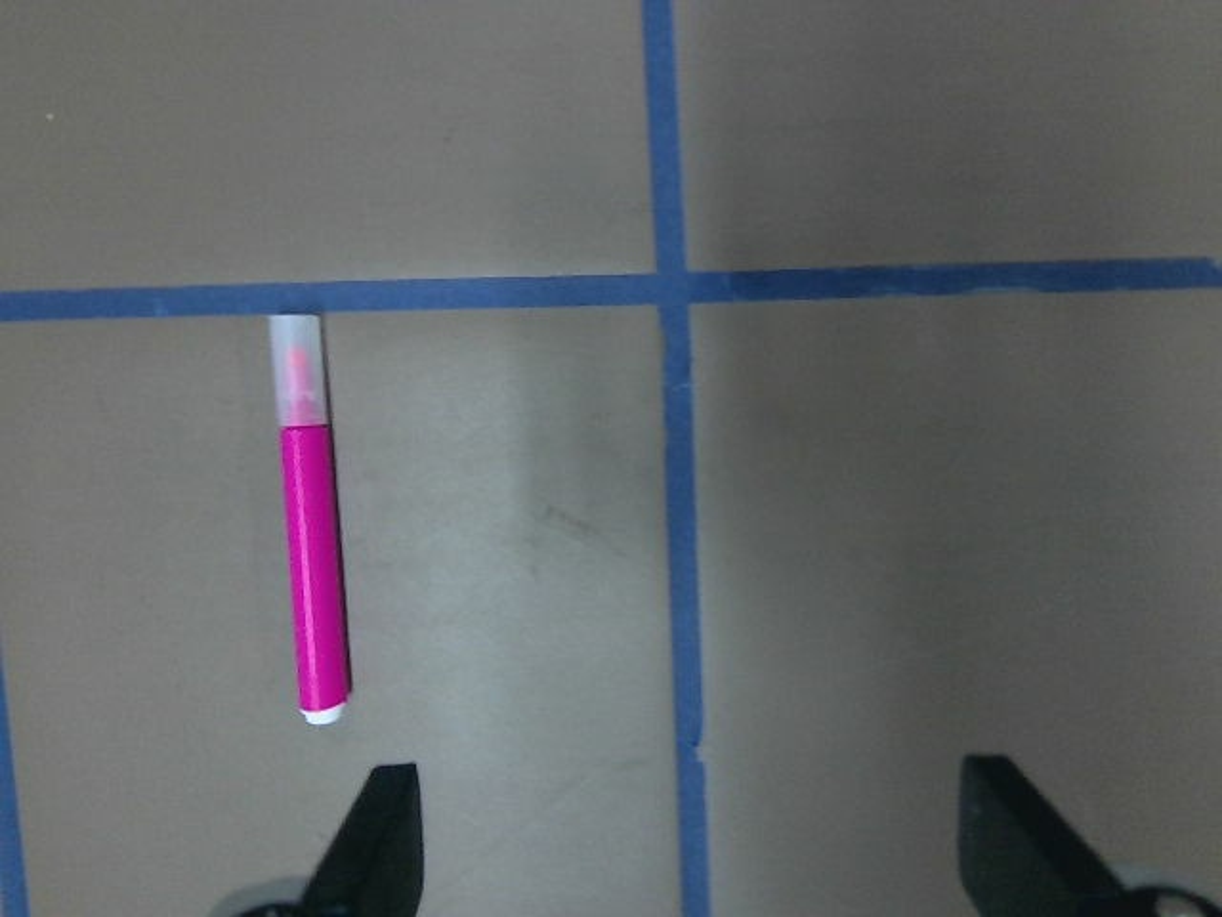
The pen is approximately 15mm in width.
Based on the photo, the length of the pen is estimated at 134mm.
